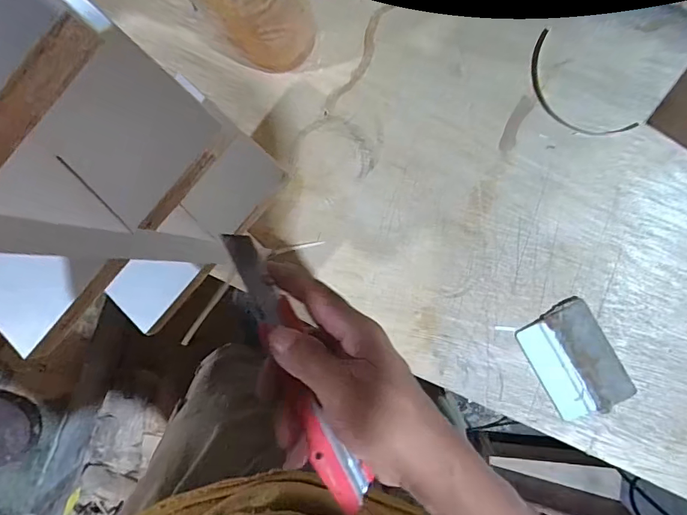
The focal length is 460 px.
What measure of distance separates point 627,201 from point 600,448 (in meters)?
0.249

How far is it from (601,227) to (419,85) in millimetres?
231

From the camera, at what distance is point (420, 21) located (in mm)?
458

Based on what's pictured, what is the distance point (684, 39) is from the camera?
16.80 inches

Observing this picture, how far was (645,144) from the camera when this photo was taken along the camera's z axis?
0.432 m

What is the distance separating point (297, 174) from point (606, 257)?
326 millimetres

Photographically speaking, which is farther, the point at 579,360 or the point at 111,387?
the point at 111,387

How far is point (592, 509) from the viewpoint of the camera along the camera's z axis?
916mm

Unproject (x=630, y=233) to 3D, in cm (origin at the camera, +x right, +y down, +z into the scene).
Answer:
(28.5, -2.4, 44.4)

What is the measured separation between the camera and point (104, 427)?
122.5 centimetres

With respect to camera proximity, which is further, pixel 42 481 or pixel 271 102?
pixel 42 481

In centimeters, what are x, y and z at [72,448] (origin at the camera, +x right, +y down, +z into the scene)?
(-61.8, 43.8, 106.5)

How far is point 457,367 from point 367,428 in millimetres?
253

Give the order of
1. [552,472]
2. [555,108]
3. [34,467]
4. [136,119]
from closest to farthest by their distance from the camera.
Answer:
[136,119]
[555,108]
[34,467]
[552,472]

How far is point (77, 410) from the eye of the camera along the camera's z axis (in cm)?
102.7

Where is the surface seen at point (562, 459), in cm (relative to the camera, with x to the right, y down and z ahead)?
(47.4, 43.7, 97.2)

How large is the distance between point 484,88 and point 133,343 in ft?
3.575

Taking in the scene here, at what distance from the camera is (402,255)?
473 mm

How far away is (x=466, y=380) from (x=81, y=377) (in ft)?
2.769

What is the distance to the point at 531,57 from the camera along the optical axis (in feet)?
1.481

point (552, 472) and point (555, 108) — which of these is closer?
point (555, 108)

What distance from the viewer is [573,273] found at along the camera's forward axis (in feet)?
1.481

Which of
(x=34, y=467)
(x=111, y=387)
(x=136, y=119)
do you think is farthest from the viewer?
(x=111, y=387)
